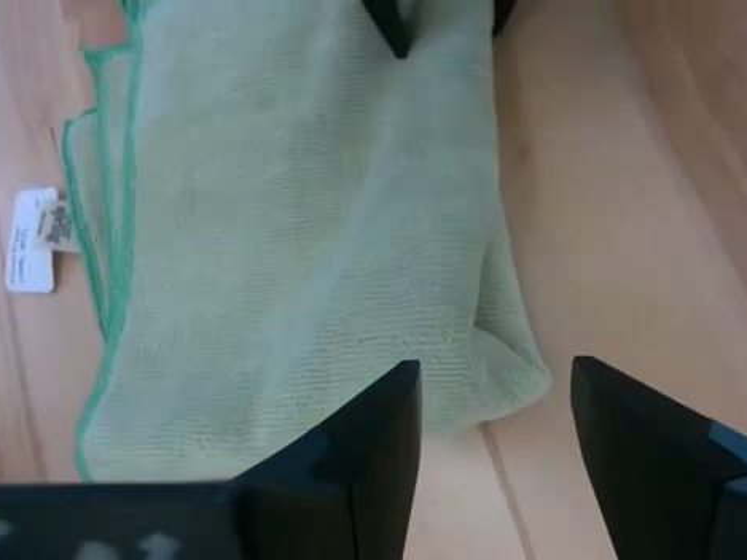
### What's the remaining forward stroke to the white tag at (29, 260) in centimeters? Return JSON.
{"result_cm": 13.8}

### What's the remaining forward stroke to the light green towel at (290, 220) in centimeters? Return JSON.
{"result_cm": 9.5}

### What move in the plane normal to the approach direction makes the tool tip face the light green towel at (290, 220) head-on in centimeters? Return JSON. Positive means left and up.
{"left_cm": 6.9, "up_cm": 1.4}

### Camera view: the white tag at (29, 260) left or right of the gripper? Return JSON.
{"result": "left"}

